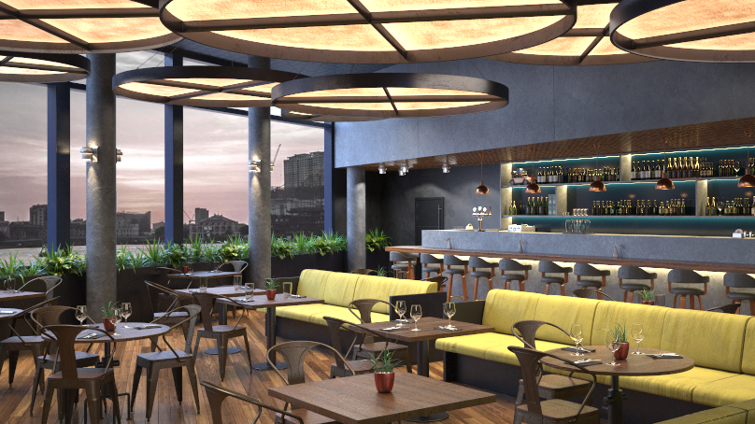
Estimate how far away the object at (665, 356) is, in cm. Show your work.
Edges: (646, 356), (681, 355)
Physical size ≈ 24.1 cm
Size in the image = √((681 − 646)² + (356 − 355)²) = 35 px
Focal length ≈ 830 px
Depth = focal length × physical size ÷ size in the image = 830 × 24.1 ÷ 35 = 571.5 cm
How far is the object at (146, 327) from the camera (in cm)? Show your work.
Edges: (129, 327), (163, 327)
Physical size ≈ 28.9 cm
Size in the image = 163 − 129 = 34 px
Depth = focal length × physical size ÷ size in the image = 830 × 28.9 ÷ 34 = 705.5 cm
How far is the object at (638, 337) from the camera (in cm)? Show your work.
Edges: (637, 323), (638, 355)
Physical size ≈ 22.1 cm
Size in the image = √((638 − 637)² + (355 − 323)²) = 32 px
Depth = focal length × physical size ÷ size in the image = 830 × 22.1 ÷ 32 = 573.2 cm
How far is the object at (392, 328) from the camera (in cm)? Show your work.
Edges: (381, 329), (405, 327)
Physical size ≈ 19.6 cm
Size in the image = √((405 − 381)² + (329 − 327)²) = 24 px
Depth = focal length × physical size ÷ size in the image = 830 × 19.6 ÷ 24 = 677.8 cm
